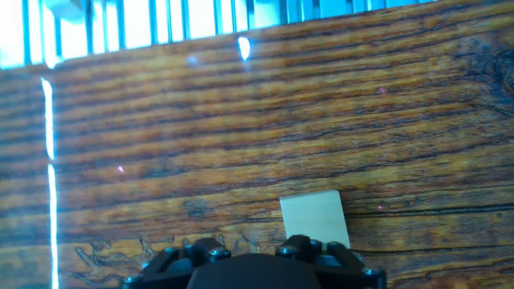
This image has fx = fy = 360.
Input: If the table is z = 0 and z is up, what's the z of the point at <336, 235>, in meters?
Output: 0.062 meters.
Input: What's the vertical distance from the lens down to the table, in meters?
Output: 0.431 meters.
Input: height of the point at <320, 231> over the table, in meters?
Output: 0.060 meters.
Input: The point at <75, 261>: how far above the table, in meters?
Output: 0.000 meters.
